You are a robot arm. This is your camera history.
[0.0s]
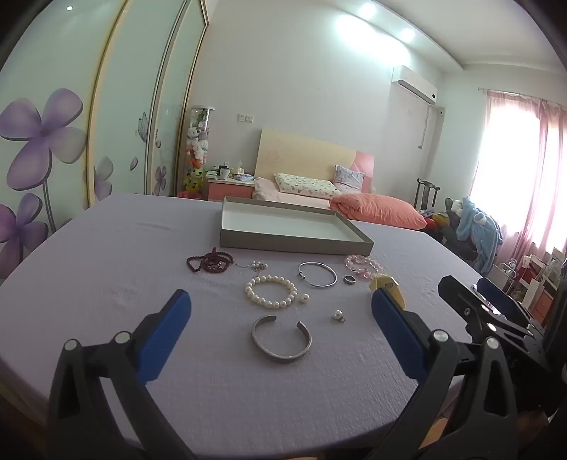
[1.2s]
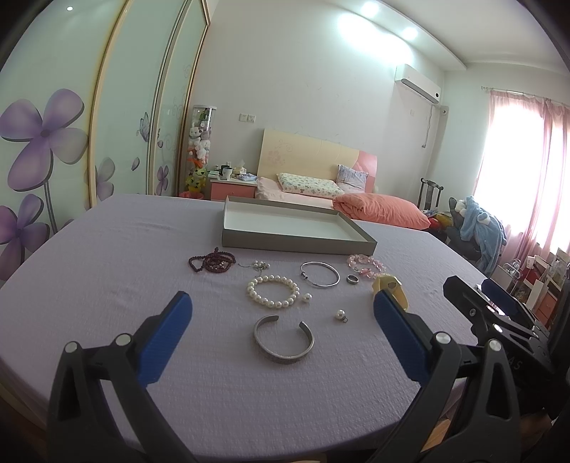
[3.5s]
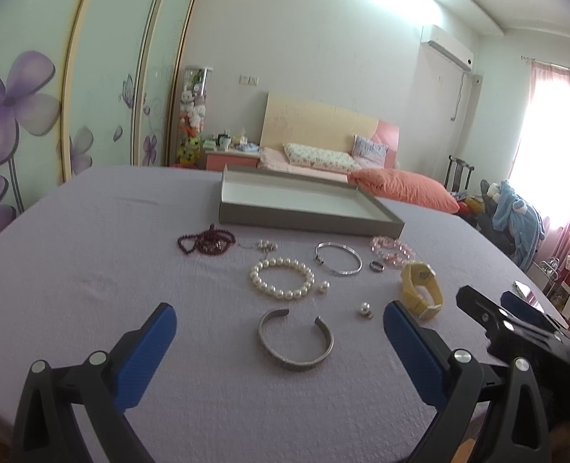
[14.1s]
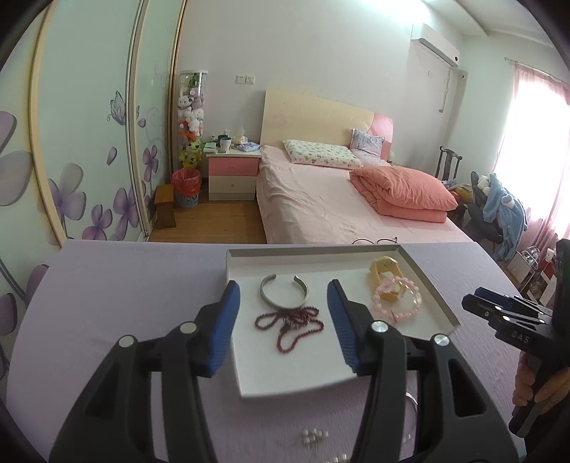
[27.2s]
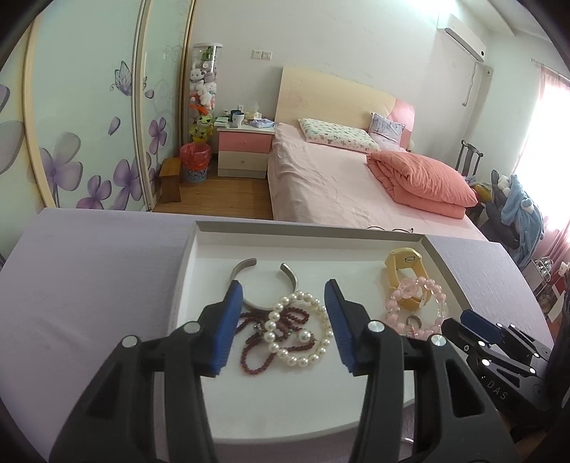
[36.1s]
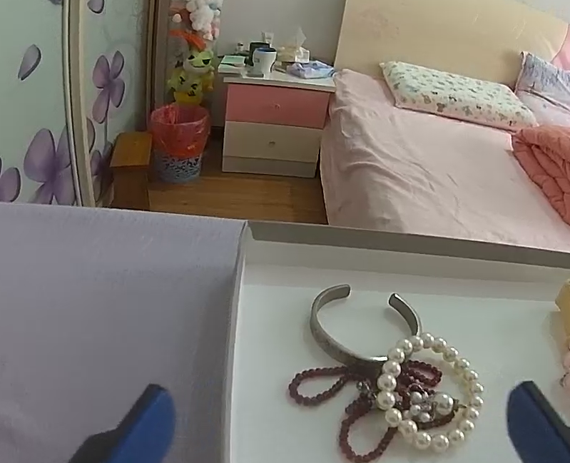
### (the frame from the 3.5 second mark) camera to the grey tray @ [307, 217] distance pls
It's roughly 37.8 centimetres from the lens.

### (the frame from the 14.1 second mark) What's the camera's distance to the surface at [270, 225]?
The surface at [270, 225] sits about 137.5 centimetres away.

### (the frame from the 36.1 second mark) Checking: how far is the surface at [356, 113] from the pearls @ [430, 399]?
Straight line: 144.8 centimetres.

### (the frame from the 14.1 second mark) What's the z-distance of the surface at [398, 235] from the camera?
109.3 centimetres from the camera.

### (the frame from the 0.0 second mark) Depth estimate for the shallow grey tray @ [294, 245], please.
41.0 centimetres from the camera.

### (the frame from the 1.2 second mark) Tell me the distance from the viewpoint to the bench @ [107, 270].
Approximately 24.1 centimetres.

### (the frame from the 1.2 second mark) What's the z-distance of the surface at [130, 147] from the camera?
About 99.0 centimetres from the camera.

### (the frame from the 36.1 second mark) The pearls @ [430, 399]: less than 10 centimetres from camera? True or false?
false

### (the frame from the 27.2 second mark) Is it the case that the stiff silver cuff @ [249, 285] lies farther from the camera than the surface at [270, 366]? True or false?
true

